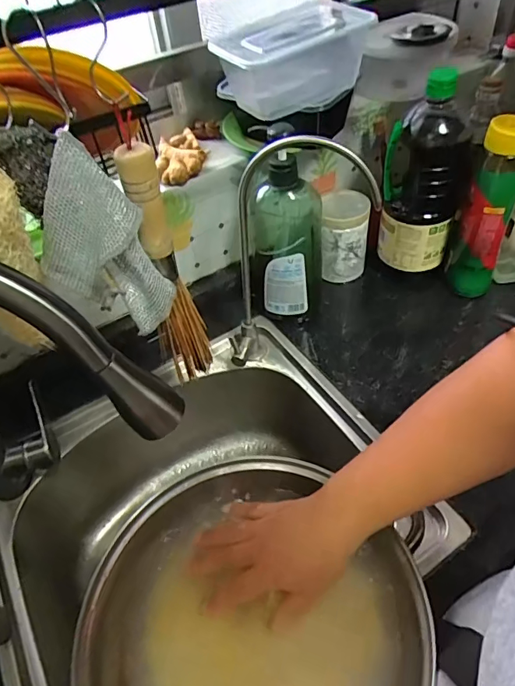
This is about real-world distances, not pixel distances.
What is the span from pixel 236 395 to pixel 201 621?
34.8 centimetres

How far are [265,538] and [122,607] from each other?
0.466 feet

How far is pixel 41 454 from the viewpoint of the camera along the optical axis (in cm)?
54.0

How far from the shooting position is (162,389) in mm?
403

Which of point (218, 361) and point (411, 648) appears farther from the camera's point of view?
point (218, 361)

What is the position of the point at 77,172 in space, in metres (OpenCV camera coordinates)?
(-0.128, -0.121, 0.330)

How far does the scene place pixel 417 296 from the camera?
720 mm

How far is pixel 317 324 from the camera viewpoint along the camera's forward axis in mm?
704

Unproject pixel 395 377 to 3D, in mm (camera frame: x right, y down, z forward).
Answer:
(186, 46, 623)

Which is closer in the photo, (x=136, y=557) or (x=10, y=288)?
(x=10, y=288)

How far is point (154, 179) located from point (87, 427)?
1.273 ft

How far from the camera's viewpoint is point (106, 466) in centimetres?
66.0

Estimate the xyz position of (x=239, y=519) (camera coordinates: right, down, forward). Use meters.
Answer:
(-0.018, 0.173, 0.456)

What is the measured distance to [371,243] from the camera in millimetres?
763

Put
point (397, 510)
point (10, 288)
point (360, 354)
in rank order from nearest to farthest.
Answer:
point (10, 288), point (397, 510), point (360, 354)

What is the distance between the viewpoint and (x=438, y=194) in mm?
626

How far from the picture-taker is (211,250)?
69.8cm

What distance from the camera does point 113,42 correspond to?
2.178ft

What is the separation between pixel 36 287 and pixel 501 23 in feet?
2.879

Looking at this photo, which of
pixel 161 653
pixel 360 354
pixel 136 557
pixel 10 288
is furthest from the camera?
pixel 360 354

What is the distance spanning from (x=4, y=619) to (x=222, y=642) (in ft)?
0.757

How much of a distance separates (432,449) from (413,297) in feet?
1.430

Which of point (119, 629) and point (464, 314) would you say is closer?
point (119, 629)
